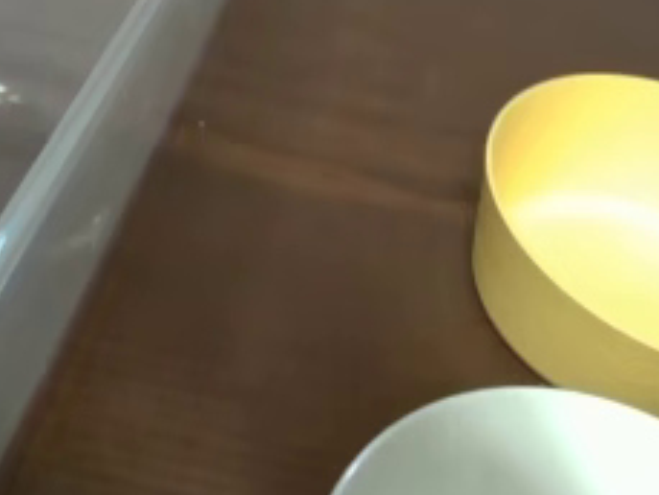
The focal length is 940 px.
shallower of point 545,404 and point 484,18 ... Point 545,404.
Euclidean distance point 326,361 to point 142,142 ... 88 millimeters.
depth at point 142,142 ... 286 millimeters.
point 243,346 depth estimate ... 268 millimeters.
farther item, point 588,159 vs point 326,361 ... Point 588,159.
3D dist point 484,18 to point 545,404 ... 239 millimeters.
lens-to-point 323,205 distance ... 316 millimeters.
point 243,346 distance from point 588,159 ... 140 millimeters.
